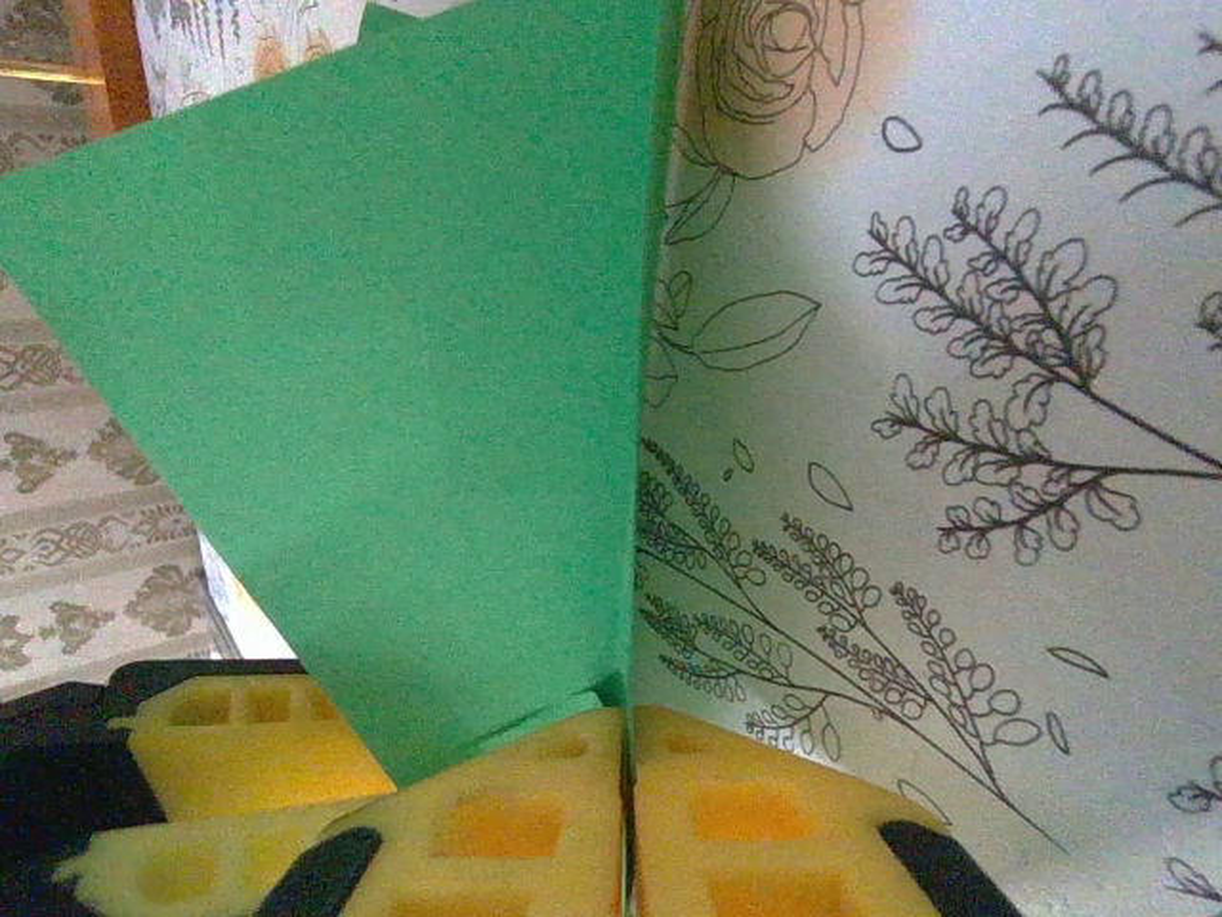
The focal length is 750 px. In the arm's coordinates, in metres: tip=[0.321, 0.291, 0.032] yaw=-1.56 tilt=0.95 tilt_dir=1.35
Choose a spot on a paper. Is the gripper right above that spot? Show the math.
Paper: pixel (375, 256)
Where the gripper would land: (737, 688)
Offset right in the picture ≈ -0.015 m
Offset up in the picture ≈ 0.059 m
Picture right, in the arm's axes = (cos(yaw), sin(yaw)) = (cos(-1.56), sin(-1.56)) = (0.011, -1.000)
Picture up, in the arm's axes = (-sin(yaw), cos(yaw)) = (1.000, 0.011)
Move = offset right × picture right + offset up × picture up = -0.015 × (0.011, -1.000) + 0.059 × (1.000, 0.011) = (0.059, 0.016) m
New position = tip + move = (0.321, 0.291) + (0.059, 0.016) = (0.380, 0.307) m
Distance to move = √(0.059² + 0.016²) = 0.061 m
Lined up (within 0.02 m)? 0.061 ≥ 0.02, so no
